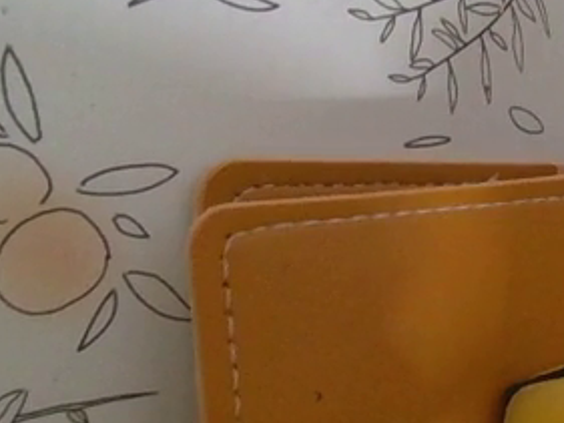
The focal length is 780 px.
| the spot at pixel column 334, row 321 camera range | 8.9 centimetres |
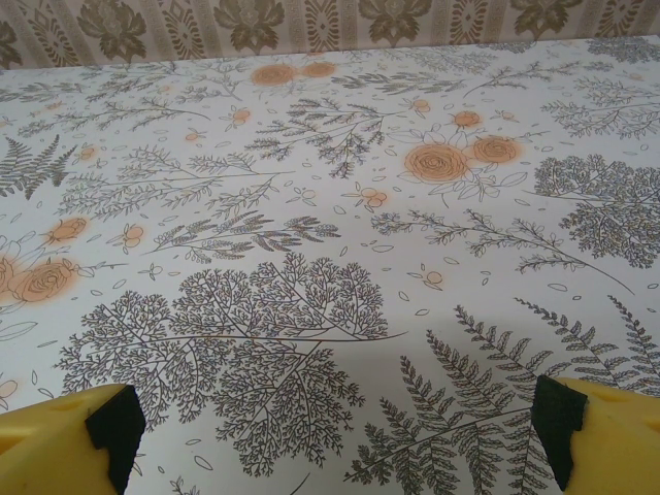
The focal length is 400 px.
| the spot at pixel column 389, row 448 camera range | 15.3 centimetres |
